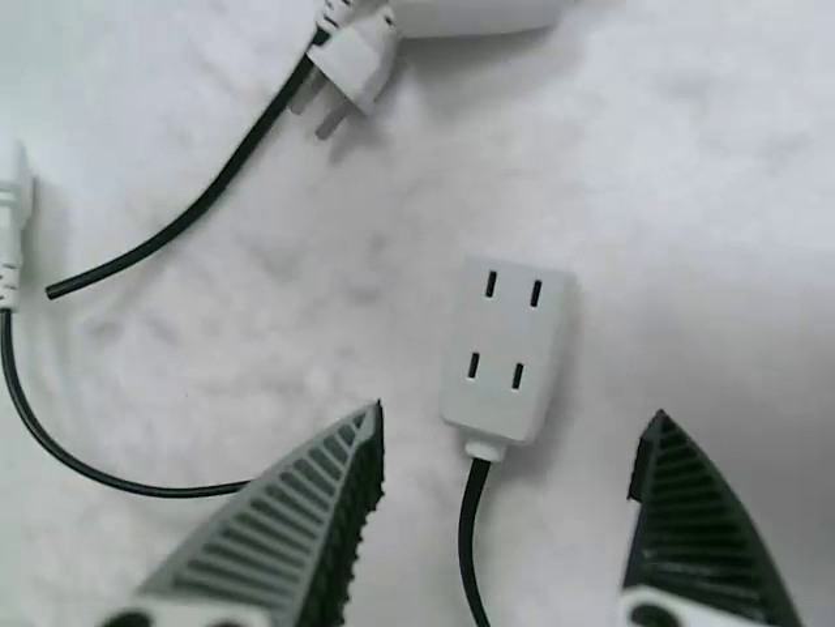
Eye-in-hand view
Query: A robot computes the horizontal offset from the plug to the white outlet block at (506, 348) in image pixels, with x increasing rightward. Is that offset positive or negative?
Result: positive
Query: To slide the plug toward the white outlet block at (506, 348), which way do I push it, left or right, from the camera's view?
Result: right
